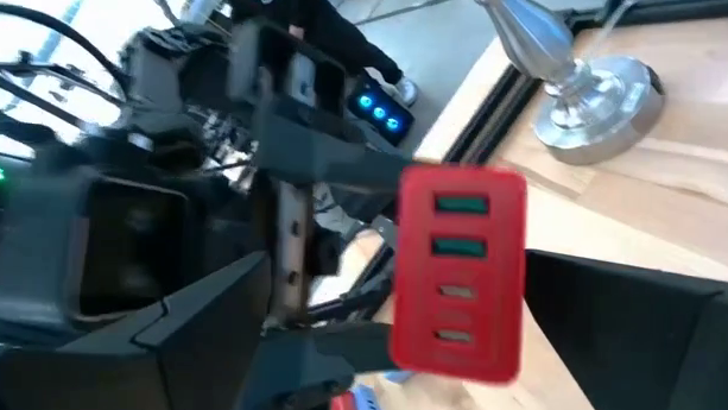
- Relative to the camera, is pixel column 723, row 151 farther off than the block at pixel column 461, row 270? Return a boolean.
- True
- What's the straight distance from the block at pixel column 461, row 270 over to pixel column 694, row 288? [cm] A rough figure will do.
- I'd say 4 cm.
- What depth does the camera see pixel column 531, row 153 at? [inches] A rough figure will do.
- 20 in.
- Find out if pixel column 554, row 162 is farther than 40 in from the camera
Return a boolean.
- False
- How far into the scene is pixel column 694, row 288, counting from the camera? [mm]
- Roughly 68 mm.
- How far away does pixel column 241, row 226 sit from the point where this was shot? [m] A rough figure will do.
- Around 0.16 m.
